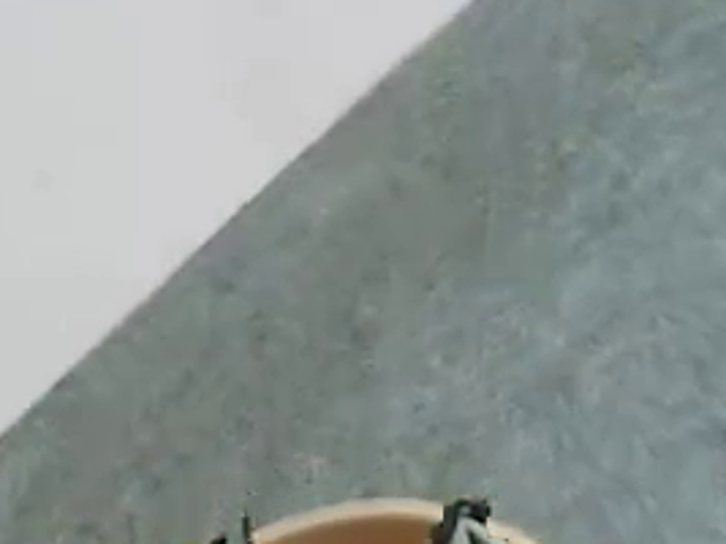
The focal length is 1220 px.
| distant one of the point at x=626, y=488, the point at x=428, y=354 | the point at x=428, y=354 |
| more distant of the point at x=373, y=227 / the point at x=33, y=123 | the point at x=373, y=227 |
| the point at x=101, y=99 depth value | 17.7 inches |
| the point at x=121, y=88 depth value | 17.9 inches |
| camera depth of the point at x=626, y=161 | 19.1 inches |
